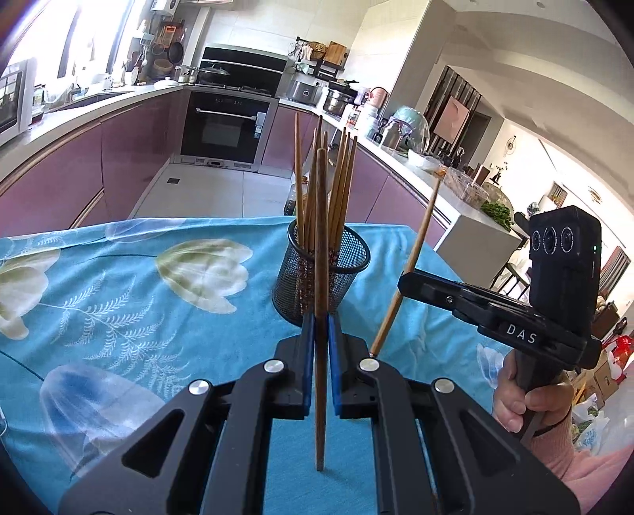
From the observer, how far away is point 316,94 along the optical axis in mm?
2110

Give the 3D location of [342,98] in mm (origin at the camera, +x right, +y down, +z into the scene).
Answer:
(193, -1335, 1746)

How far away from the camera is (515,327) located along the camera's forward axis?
97 millimetres

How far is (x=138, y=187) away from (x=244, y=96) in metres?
1.226

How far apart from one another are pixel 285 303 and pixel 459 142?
4.440 metres

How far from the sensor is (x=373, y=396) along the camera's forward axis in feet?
0.223

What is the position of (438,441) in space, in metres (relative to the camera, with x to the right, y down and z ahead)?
(0.034, 0.054, 0.049)

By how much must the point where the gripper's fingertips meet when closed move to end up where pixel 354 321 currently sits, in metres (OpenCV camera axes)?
(0.046, 0.049, 0.176)

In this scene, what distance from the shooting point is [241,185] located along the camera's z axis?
2033mm

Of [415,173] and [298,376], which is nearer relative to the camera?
[298,376]

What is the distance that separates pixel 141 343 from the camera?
0.591ft

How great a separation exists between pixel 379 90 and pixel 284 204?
3.945 feet

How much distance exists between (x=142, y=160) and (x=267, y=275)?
1.565 meters

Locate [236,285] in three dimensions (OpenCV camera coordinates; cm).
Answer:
(-10.1, 3.6, 28.5)

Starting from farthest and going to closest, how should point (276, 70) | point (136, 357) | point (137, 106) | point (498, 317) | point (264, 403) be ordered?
point (276, 70) → point (137, 106) → point (136, 357) → point (498, 317) → point (264, 403)

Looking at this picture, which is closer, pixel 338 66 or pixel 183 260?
pixel 183 260

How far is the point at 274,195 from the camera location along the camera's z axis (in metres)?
2.076

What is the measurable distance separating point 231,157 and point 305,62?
4.417 feet

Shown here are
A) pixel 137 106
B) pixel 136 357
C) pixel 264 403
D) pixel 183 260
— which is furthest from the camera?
pixel 137 106

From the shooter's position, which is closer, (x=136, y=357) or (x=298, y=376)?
(x=298, y=376)

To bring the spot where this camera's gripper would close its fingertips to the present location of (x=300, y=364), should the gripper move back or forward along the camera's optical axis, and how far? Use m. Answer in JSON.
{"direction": "back", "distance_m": 0.049}

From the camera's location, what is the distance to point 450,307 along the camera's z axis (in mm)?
147

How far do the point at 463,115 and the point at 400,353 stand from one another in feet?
13.711

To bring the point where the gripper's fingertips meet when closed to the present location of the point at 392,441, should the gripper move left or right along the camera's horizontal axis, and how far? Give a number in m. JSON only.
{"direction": "right", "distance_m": 0.019}

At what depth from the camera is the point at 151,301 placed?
0.716 ft

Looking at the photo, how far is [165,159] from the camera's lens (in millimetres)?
1768

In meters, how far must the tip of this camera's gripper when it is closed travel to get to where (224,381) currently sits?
0.134
